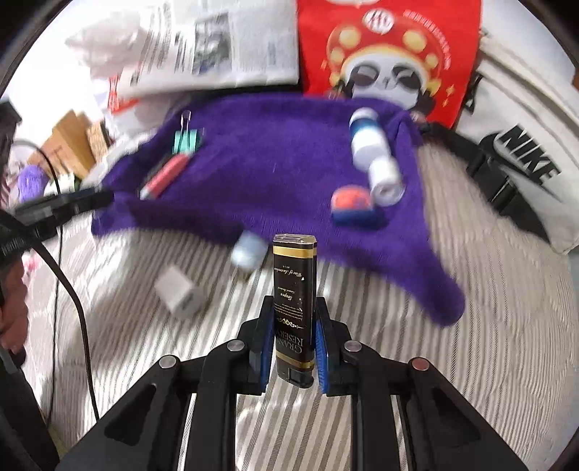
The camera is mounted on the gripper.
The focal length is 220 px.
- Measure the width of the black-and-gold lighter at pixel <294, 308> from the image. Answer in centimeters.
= 1.9
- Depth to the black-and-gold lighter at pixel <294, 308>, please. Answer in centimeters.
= 9.9
